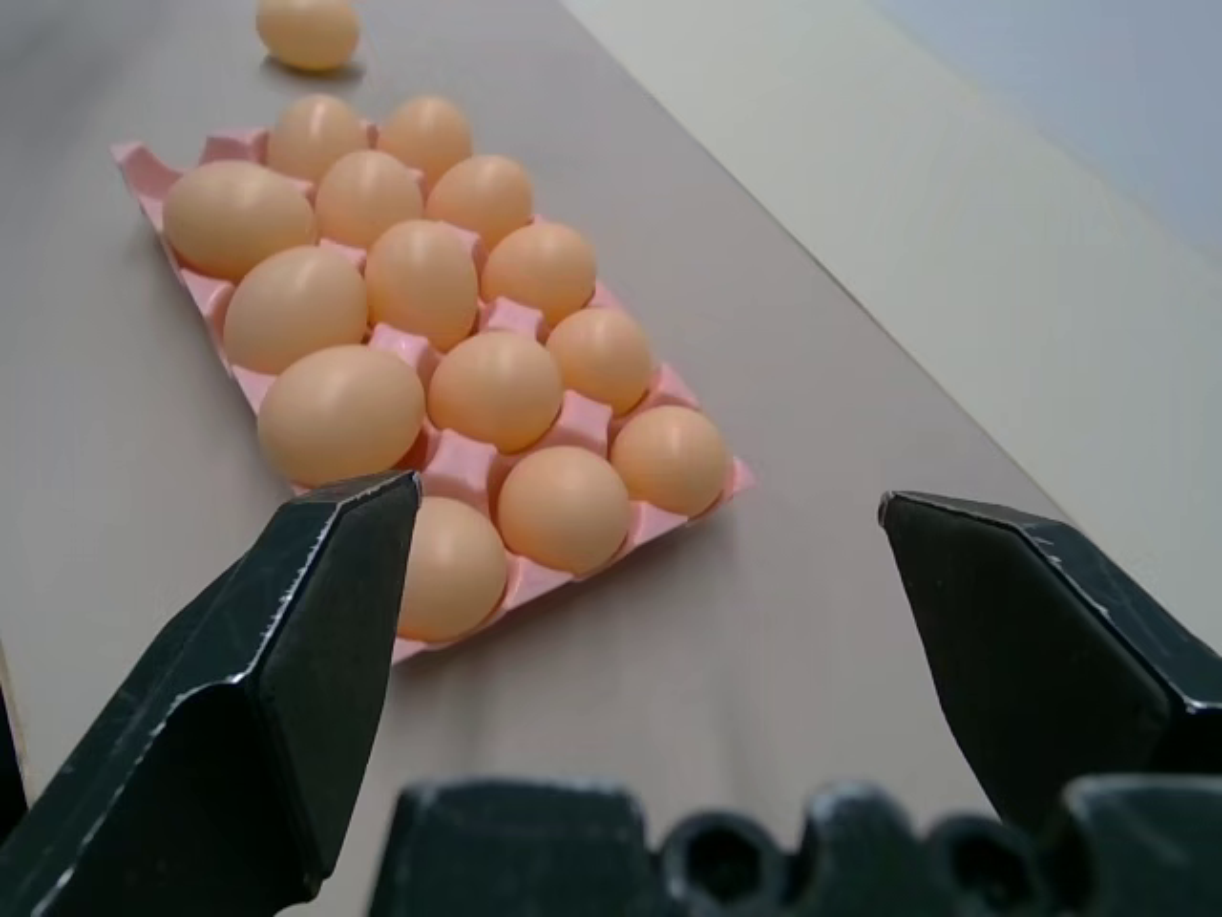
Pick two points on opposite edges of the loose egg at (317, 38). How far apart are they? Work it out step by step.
Physical size ≈ 4.9 cm
Edges: (262, 38), (358, 38)
Size in pixels = 358 − 262 = 96 px
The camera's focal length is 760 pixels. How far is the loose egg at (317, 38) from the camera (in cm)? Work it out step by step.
Depth = focal length × physical size / size in pixels = 760 × 4.9 / 96 = 38.8 cm
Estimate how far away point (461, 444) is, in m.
0.229
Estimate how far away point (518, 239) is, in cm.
28.2
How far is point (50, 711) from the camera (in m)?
0.184
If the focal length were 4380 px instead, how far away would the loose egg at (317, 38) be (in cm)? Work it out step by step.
Depth = focal length × physical size / size in pixels = 4380 × 4.9 / 96 = 223.6 cm
